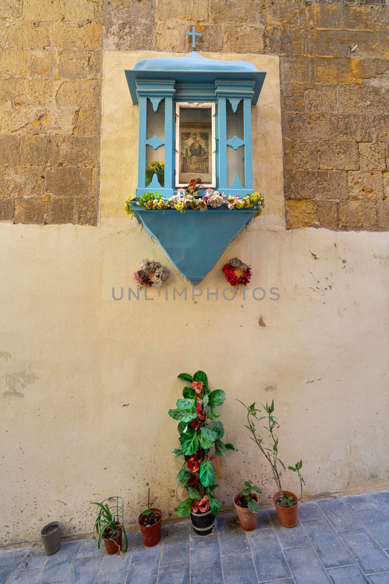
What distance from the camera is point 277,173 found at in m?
2.47

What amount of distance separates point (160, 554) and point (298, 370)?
1505mm

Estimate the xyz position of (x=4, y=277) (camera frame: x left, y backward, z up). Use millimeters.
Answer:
(1394, -2271, 106)

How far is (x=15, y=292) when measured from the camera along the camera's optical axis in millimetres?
2266

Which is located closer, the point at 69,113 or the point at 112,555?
the point at 112,555

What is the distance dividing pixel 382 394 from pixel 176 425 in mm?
1627

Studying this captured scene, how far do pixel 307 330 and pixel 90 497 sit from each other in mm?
1991

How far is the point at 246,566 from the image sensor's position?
179 cm

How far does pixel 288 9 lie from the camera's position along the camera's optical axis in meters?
2.58

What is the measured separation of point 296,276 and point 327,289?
0.28 meters

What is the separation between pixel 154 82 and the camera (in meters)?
2.12

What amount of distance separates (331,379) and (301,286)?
0.75m

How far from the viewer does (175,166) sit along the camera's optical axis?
2131 millimetres

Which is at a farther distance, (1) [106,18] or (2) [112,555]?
(1) [106,18]

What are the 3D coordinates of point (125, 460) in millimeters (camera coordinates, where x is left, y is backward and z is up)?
(496, -2217, -1208)

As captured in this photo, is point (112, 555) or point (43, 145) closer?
point (112, 555)

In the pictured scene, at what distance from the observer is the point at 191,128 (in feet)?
7.23

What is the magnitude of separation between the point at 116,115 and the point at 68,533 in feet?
10.1

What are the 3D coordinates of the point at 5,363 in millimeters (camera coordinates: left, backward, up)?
(1365, -2232, -517)

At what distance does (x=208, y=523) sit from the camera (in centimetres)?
202

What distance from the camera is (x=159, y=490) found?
7.25ft
